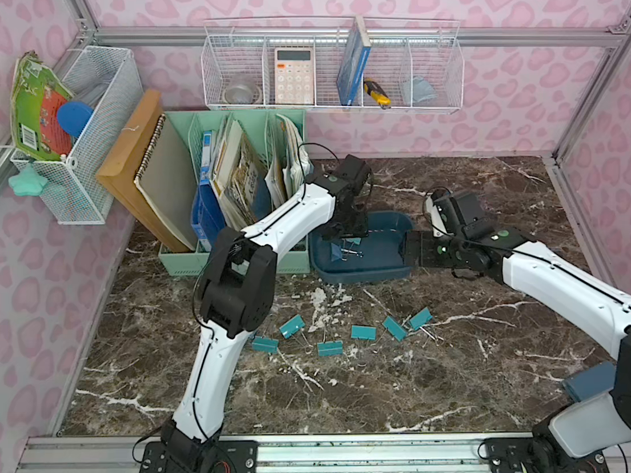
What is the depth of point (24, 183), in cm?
63.6
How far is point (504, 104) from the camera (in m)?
1.148
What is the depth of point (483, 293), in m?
0.962
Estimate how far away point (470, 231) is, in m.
0.673
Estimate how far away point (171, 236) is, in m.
0.952
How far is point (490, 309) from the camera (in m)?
0.937
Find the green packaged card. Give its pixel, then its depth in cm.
(37, 95), 73.1 cm
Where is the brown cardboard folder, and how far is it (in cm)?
(118, 174), 75.0 cm
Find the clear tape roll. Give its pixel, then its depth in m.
(238, 93), 0.978 m
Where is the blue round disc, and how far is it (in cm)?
(72, 116), 76.9 cm
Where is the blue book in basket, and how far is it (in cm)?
(351, 73), 90.6 cm
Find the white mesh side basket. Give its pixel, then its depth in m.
(79, 189), 0.746 m
